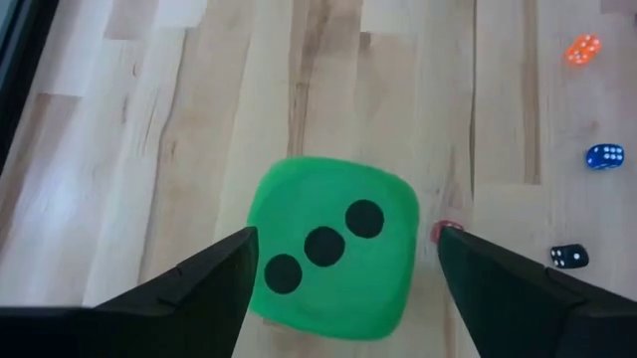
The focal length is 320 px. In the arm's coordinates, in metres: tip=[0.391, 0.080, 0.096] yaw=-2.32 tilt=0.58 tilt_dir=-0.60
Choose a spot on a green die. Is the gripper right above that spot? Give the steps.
Green die: at (330, 250)
Going straight down, the gripper lands at: (352, 241)
Error right in the picture ≈ -0.009 m
Error up in the picture ≈ -0.004 m
Picture right, in the arm's axes = (cos(yaw), sin(yaw)) = (cos(-2.32), sin(-2.32)) = (-0.681, -0.732)
Picture up, in the arm's axes = (-sin(yaw), cos(yaw)) = (0.732, -0.681)
Move = error right × picture right + error up × picture up = -0.009 × (-0.681, -0.732) + (-0.004) × (0.732, -0.681) = (0.003, 0.009) m
Goal = tip + move = (0.391, 0.080) + (0.003, 0.009) = (0.394, 0.089) m
Length of the move = √(0.003² + 0.009²) = 0.009 m
Lined up (within 0.02 m)? 0.009 < 0.02, so yes
